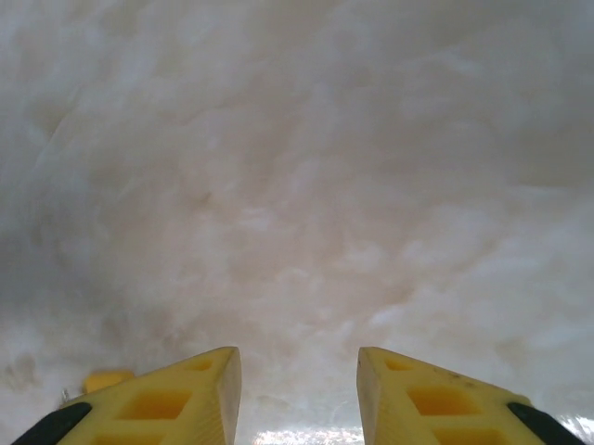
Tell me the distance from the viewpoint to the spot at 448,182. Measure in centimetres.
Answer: 16.1
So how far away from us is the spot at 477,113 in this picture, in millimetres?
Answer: 156
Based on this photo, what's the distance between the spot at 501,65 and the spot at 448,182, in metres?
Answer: 0.052
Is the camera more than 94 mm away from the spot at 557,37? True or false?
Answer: true
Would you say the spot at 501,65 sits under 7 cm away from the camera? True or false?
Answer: false
